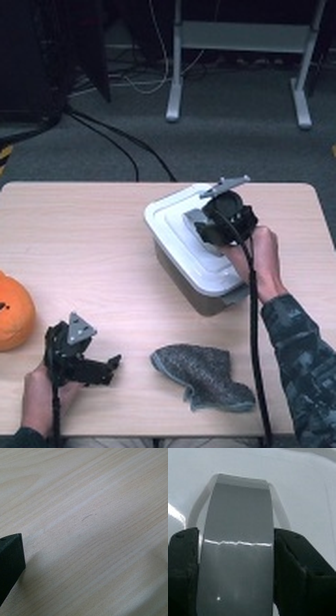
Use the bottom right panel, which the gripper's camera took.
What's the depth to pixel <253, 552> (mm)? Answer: 96 mm.
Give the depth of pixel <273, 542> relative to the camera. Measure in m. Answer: 0.099 m.
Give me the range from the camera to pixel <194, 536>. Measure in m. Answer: 0.098 m.
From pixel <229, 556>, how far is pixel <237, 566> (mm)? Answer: 4 mm.
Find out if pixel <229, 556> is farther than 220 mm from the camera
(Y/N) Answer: N.
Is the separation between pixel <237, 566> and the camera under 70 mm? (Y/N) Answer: N.
